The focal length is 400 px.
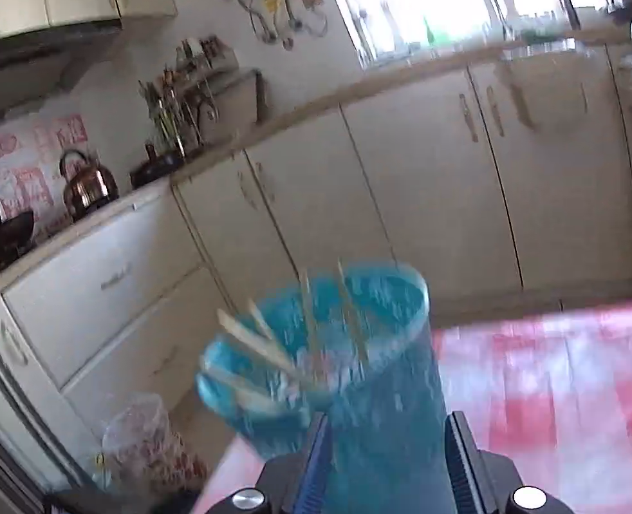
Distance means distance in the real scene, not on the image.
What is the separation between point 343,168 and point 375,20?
801 mm

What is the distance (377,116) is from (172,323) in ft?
3.216

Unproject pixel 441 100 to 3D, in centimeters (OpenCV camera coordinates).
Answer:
(31.2, -43.0, 96.5)

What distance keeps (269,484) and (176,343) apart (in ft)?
4.596

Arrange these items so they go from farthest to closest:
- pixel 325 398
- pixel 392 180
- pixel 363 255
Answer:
pixel 363 255
pixel 392 180
pixel 325 398

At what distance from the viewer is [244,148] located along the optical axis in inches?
50.80

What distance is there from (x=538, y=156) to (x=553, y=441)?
0.886 metres

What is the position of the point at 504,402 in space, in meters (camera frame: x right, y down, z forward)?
(0.156, 0.119, 0.287)

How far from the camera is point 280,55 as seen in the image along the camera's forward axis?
1.640 m

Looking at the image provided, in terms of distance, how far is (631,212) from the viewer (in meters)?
0.830

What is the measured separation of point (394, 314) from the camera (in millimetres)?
244

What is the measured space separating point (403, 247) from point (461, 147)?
36.3 centimetres

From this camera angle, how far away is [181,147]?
1.772 m

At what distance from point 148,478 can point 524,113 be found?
134.5 centimetres

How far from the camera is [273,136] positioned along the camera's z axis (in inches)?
48.43

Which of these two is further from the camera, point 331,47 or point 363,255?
point 331,47

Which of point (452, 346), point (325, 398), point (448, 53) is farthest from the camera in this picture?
point (448, 53)

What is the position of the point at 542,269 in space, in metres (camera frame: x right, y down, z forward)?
(0.659, 0.018, 1.033)

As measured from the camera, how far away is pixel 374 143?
110.2 cm

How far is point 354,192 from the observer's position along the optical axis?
1.197 metres

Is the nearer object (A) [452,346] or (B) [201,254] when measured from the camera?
(A) [452,346]

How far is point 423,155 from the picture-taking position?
41.44 inches

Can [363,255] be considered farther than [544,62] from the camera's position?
Yes
